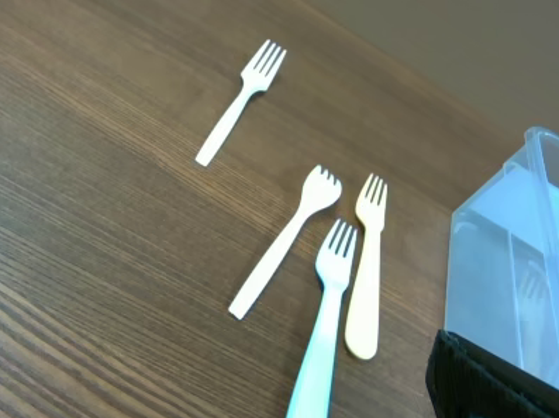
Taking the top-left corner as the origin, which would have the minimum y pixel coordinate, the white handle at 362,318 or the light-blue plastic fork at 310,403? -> the white handle
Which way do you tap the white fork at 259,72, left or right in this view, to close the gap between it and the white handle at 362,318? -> right
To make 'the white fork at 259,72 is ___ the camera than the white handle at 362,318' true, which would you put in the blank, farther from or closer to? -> farther from
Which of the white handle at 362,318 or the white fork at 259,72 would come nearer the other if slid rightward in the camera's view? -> the white fork
